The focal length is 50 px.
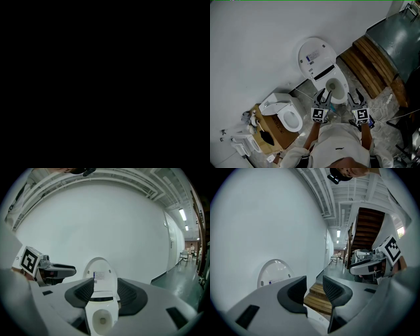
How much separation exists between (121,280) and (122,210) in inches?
37.50

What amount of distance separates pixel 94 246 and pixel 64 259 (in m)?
0.478

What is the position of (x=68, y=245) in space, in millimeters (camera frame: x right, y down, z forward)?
(-502, -89, 613)

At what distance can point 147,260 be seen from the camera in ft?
2.495

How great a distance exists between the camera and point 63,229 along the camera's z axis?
587 mm

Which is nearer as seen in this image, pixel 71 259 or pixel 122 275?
pixel 71 259

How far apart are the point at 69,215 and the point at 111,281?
1.130 meters

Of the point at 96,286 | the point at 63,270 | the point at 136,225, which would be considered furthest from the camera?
the point at 136,225

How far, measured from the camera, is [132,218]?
0.682 meters

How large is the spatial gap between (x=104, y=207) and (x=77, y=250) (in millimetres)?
751

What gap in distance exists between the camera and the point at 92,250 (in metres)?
0.649

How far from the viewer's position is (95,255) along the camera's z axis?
2.150 ft

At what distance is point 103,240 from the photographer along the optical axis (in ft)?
2.158

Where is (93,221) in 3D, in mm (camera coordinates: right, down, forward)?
(-158, -419, 628)

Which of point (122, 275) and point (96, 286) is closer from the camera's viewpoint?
point (96, 286)

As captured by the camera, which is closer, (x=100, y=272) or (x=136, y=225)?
(x=100, y=272)

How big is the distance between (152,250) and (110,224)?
0.905 meters

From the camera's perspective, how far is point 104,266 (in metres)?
0.613

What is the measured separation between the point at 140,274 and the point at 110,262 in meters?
0.629

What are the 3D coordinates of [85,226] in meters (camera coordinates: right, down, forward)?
(-0.260, -0.345, 0.623)

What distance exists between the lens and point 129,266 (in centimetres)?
72.2

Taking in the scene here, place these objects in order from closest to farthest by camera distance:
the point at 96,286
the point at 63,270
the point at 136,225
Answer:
the point at 63,270
the point at 96,286
the point at 136,225

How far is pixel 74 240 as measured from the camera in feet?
2.031
